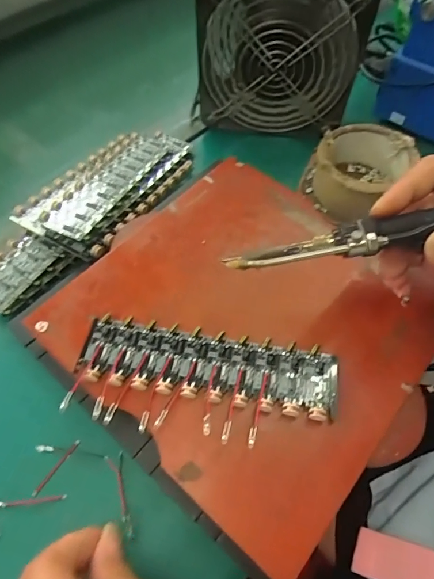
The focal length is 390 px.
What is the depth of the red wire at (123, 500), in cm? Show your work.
Edge pixels: (119, 452), (131, 539)
Actual span ≈ 5.6 cm
Span in the image = √((131 - 119)² + (539 - 452)²) = 88 px
Distance = focal length · actual span / span in the image = 390 · 5.6 / 88 = 24.8 cm
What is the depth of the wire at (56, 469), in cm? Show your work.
Edge pixels: (78, 440), (31, 496)
Actual span ≈ 4.8 cm
Span in the image = √((78 - 31)² + (496 - 440)²) = 73 px
Distance = focal length · actual span / span in the image = 390 · 4.8 / 73 = 25.6 cm
